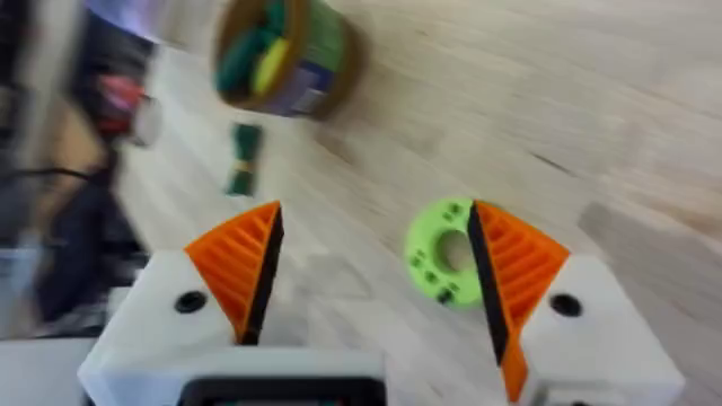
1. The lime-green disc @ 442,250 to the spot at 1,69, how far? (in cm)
332.6 cm
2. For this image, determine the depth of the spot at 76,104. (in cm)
163.8 cm
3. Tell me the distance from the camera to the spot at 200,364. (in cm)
10.8 cm
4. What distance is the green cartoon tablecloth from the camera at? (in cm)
no green cartoon tablecloth in view
